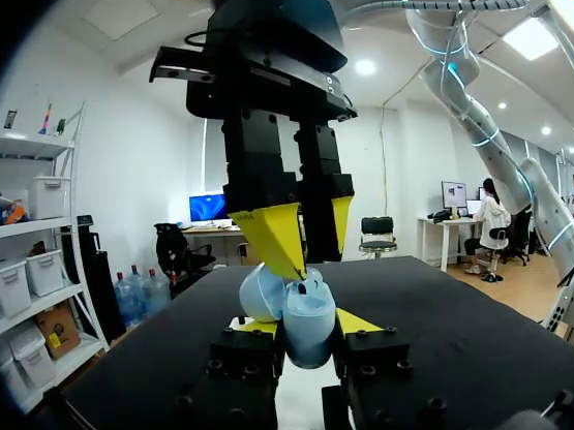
Question: Camera distance of pixel (466, 258)? [m]
Answer: Somewhere near 2.37 metres.

Question: Looking at this photo, what's the depth of the earbud case located at (303, 318)? [m]
Answer: Somewhere near 0.08 metres.

Question: Between the earbud case located at (303, 318) and pixel (417, 295), how far is it? [m]
Answer: They're about 0.39 metres apart.

Question: What is the depth value of pixel (478, 226)? [m]
Answer: It's 2.20 metres away.

